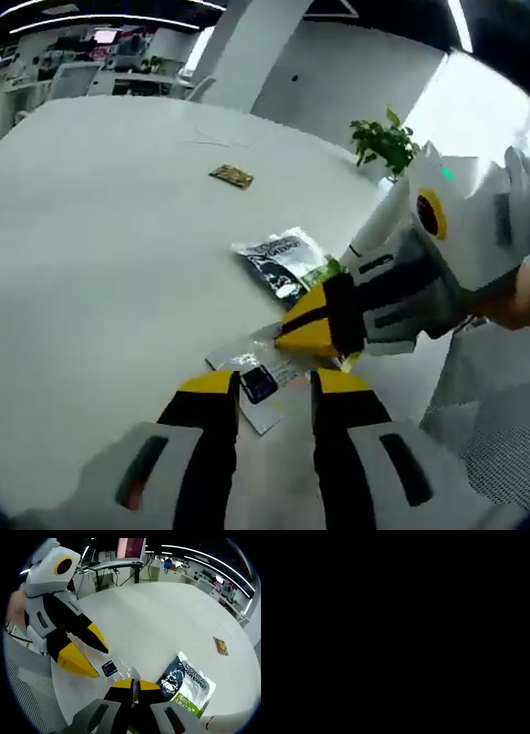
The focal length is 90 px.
the spot at pixel <118, 678>-the spot at pixel <192, 651> closer to camera: spot at pixel <118, 678>
the spot at pixel <102, 640> distance from viewpoint (cm): 12.0
range to the spot at pixel <118, 683> (cm): 8.9
the spot at pixel <126, 635> depth (from camera) (cm): 17.7
measured depth of the spot at pixel <68, 655> (cm): 6.3
the spot at pixel <105, 595> z-depth (cm): 30.2
